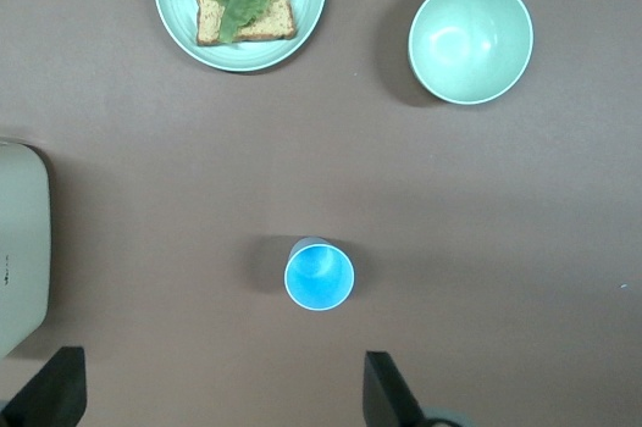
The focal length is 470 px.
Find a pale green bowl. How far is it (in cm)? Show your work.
Location: (472, 31)
Endpoints: (409, 41), (532, 41)
Span in pixels = 532 − 409 = 123 px
True span ≈ 13.1 cm
Distance from the camera = focal length × true span / span in pixels = 470 × 13.1 / 123 = 50.1 cm
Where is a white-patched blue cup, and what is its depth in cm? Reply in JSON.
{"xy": [317, 272], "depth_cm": 59.3}
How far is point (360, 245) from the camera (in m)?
0.605
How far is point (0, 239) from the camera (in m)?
0.485
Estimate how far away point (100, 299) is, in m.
0.623
